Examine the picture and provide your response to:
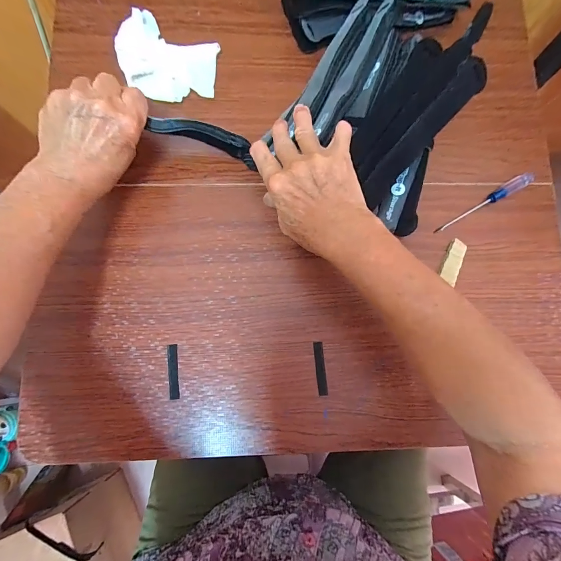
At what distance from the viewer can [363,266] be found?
0.807 feet

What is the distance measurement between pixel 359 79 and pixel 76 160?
285 millimetres

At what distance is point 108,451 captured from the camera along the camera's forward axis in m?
0.28

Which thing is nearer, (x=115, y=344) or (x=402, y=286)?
(x=402, y=286)

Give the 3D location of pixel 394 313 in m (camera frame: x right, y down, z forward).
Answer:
(0.088, 0.028, 0.239)

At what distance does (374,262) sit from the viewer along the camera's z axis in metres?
0.24

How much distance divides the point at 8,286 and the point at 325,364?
0.890 feet

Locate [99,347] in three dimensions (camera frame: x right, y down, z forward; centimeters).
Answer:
(-18.3, 7.1, 30.8)

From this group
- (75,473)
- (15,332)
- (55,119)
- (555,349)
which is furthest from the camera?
(75,473)

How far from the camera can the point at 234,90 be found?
396mm

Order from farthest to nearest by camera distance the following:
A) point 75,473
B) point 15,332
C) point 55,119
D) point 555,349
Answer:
point 75,473 → point 555,349 → point 55,119 → point 15,332

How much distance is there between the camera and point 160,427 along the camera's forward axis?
0.29m

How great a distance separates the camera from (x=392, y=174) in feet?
1.06

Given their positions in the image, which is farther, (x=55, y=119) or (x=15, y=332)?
(x=55, y=119)

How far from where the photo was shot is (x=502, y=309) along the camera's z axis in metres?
0.34

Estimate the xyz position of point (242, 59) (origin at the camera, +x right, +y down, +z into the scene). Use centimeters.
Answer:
(-4.6, -26.1, 40.5)

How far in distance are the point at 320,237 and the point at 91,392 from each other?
0.27 m

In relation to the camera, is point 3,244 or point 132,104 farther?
point 132,104

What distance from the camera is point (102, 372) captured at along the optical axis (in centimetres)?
30.2

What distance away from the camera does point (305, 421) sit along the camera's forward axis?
11.91 inches

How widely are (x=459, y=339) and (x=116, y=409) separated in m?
0.31

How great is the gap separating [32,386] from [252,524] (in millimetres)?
253

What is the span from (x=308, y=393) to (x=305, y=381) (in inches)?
0.48
